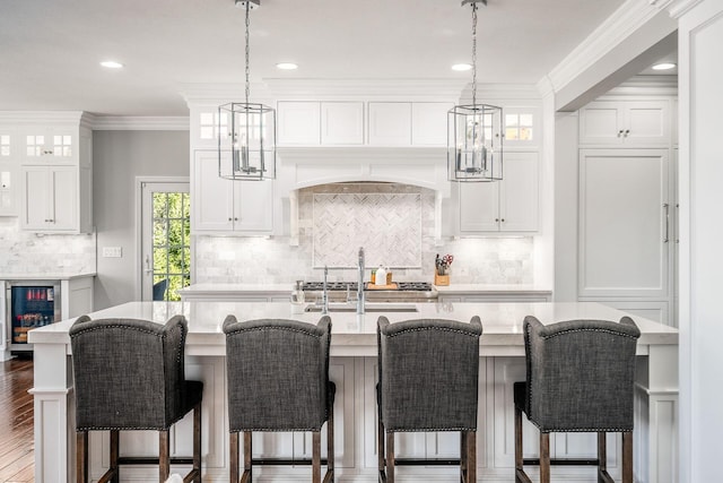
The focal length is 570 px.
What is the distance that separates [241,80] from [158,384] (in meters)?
3.28

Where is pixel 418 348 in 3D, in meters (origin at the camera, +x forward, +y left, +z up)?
(2.31, -0.23, -0.44)

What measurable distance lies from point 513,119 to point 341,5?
249 cm

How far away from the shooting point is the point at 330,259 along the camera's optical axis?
5.62 metres

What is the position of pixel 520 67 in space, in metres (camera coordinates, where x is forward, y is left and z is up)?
(4.52, -1.27, 1.39)

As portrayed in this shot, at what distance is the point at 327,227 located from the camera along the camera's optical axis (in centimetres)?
561

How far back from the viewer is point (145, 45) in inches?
155

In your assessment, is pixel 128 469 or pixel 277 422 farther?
pixel 128 469

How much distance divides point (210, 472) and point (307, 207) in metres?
3.13

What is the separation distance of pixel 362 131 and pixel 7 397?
374cm

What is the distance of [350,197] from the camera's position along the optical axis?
18.4ft

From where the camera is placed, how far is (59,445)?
268cm

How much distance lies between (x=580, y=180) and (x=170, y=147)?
4361 millimetres

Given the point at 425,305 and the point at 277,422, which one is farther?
the point at 425,305

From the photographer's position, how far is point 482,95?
520cm

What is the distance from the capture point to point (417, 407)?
2338 mm

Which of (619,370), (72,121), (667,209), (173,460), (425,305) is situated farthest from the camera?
(72,121)

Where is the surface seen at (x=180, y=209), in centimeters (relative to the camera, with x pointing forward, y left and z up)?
(648, 208, 36)

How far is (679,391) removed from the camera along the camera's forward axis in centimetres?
256

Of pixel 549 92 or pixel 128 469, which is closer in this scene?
pixel 128 469

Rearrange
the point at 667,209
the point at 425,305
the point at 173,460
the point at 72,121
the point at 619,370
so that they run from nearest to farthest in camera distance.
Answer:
the point at 619,370
the point at 173,460
the point at 425,305
the point at 667,209
the point at 72,121

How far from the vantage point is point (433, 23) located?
11.6 ft

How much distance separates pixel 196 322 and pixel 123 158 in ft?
13.8
